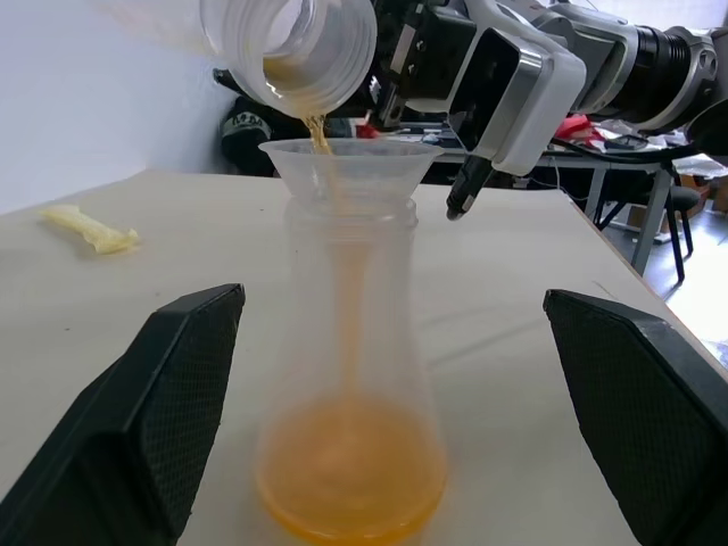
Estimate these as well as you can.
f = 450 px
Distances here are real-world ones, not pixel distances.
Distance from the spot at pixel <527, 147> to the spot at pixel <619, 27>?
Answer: 0.147 m
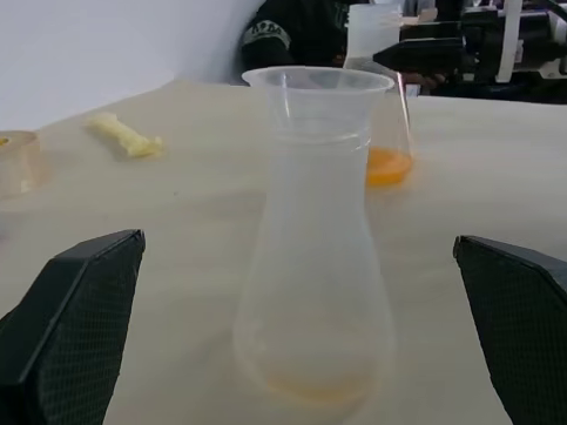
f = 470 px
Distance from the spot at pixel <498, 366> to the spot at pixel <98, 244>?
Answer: 0.076 m
